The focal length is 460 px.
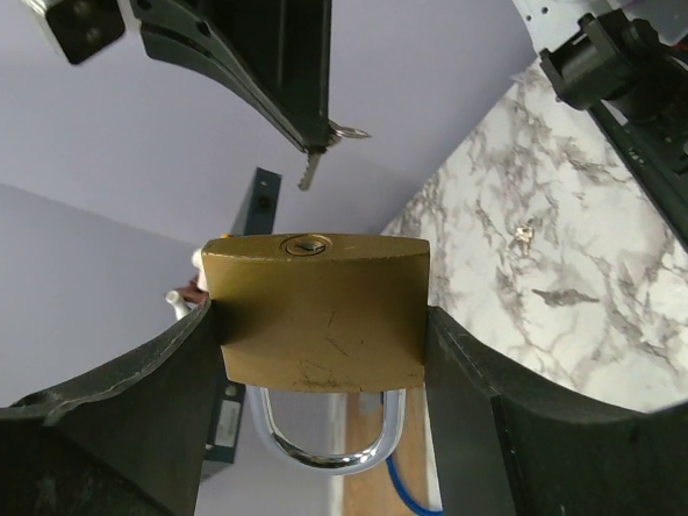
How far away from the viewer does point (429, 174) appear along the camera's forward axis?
0.94 m

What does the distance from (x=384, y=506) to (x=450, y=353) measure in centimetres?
67.6

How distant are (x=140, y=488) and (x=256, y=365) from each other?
0.206 feet

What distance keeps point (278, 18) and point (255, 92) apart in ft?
0.14

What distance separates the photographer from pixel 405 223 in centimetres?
93.6

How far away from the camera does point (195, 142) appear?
2.824 feet

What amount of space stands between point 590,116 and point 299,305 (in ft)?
1.97

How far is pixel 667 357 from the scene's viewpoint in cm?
41.4

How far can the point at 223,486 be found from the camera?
0.77 metres

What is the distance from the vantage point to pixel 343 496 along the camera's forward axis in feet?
2.59

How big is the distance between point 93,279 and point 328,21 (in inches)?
32.22

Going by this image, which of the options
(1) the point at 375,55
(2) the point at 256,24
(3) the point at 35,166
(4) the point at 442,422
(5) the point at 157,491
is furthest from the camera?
(3) the point at 35,166

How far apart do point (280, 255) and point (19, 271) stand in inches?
35.43

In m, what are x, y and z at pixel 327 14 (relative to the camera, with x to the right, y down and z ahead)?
(-0.009, -0.125, 0.233)

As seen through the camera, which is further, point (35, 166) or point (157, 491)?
point (35, 166)

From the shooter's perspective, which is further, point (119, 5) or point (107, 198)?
point (107, 198)

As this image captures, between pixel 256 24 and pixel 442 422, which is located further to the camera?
pixel 256 24

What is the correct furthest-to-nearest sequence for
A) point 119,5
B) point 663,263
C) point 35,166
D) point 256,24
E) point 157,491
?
point 35,166
point 663,263
point 119,5
point 256,24
point 157,491

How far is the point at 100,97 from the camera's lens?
785 mm

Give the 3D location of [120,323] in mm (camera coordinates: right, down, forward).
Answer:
(-420, 123, 850)

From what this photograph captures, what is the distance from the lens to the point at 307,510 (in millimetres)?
825

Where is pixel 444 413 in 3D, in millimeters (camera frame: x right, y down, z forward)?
(25, 39, 114)

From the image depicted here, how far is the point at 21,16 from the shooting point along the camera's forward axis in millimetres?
691
